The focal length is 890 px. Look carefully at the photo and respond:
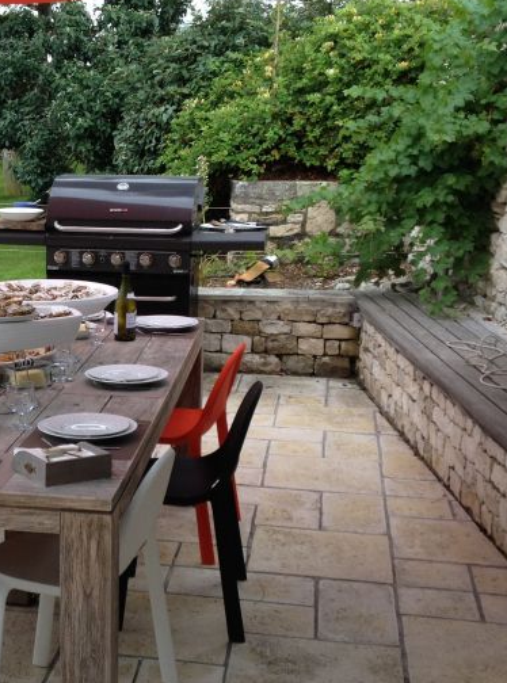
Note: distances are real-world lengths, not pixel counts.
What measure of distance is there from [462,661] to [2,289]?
220 centimetres

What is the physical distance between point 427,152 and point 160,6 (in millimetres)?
6568

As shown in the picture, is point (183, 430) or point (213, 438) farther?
point (213, 438)

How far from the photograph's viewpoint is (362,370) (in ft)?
19.3

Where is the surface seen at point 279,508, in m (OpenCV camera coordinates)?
(0.12, 0.74, 3.93)

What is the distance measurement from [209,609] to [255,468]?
139cm

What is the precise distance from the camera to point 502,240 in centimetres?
523

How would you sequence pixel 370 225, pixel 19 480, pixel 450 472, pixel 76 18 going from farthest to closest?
pixel 76 18 > pixel 370 225 > pixel 450 472 > pixel 19 480

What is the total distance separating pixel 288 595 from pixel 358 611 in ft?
0.87

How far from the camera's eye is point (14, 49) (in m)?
11.3

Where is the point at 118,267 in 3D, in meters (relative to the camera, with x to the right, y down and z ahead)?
(-0.79, -0.43, 5.23)

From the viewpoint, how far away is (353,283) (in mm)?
6170

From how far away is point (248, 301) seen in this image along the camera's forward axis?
598 cm

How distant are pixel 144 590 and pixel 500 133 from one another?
3.42 m

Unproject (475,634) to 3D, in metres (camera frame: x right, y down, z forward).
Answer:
(0.73, 0.97, 2.93)

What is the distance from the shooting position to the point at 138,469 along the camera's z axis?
2277mm

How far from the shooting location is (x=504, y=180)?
17.2ft

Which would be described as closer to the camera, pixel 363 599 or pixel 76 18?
pixel 363 599

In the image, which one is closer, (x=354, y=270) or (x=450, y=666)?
(x=450, y=666)

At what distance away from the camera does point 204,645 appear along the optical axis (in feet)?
9.30

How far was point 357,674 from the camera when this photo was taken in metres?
2.69

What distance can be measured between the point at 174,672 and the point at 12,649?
0.55 m

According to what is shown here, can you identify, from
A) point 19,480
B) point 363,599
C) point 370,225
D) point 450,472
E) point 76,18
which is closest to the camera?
point 19,480
